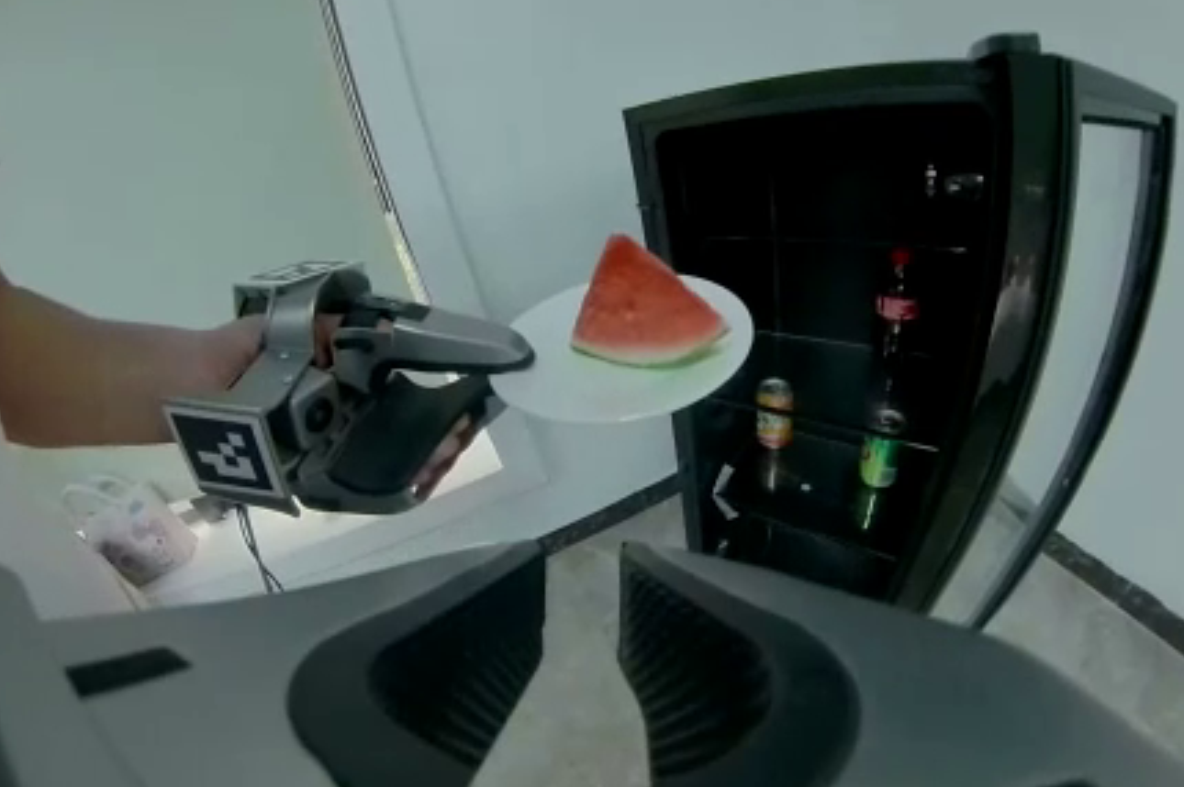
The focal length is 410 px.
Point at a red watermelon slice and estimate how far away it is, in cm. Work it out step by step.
Pixel: (640, 315)
Endpoints: (590, 289), (719, 338)
Apparent size = √((719 − 590)² + (338 − 289)²) = 138 px
Real size ≈ 6.8 cm
Depth = focal length × real size / apparent size = 410 × 6.8 / 138 = 20.2 cm
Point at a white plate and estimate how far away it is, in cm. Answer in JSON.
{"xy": [568, 383], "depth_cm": 21.0}
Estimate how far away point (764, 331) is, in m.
0.693
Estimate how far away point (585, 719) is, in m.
0.721
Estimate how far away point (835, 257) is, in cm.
57.7
